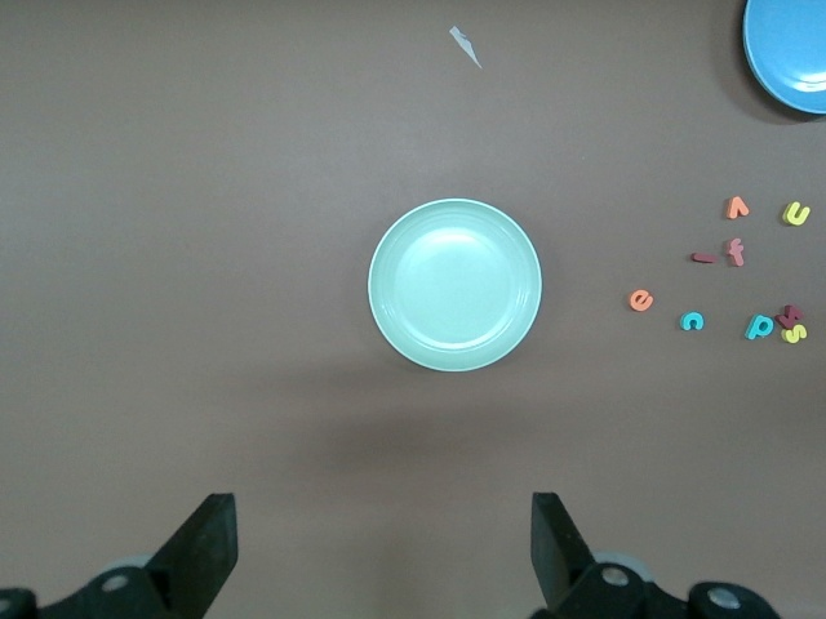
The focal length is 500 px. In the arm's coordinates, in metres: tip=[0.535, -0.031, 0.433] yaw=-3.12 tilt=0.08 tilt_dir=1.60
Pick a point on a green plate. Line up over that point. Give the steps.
Green plate: at (454, 284)
Going straight down, the gripper lands at: (408, 307)
Offset right in the picture ≈ 0.056 m
Offset up in the picture ≈ 0.026 m
Picture right, in the arm's axes = (cos(yaw), sin(yaw)) = (cos(-3.12), sin(-3.12)) = (-1.000, -0.022)
Picture up, in the arm's axes = (-sin(yaw), cos(yaw)) = (0.022, -1.000)
Move = offset right × picture right + offset up × picture up = 0.056 × (-1.000, -0.022) + 0.026 × (0.022, -1.000) = (-0.055, -0.027) m
New position = tip + move = (0.535, -0.031) + (-0.055, -0.027) = (0.480, -0.058) m
Distance to move = √((-0.055)² + (-0.027)²) = 0.061 m
Lined up before the move (within 0.02 m)? 0.061 ≥ 0.02, so no
